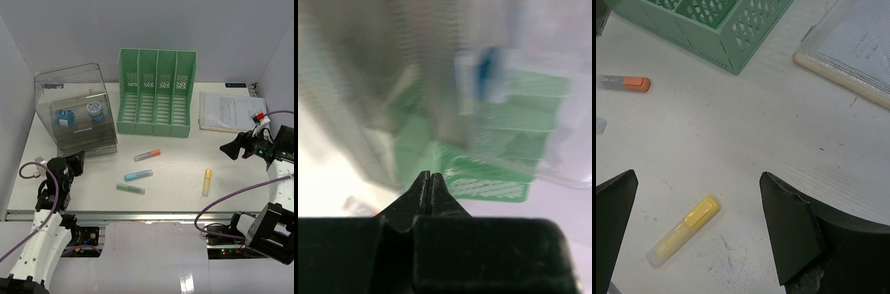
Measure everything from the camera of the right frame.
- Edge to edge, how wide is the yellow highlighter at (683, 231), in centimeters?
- Approximately 2.3 centimeters.
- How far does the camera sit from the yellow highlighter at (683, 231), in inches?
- Approximately 11.9 inches.
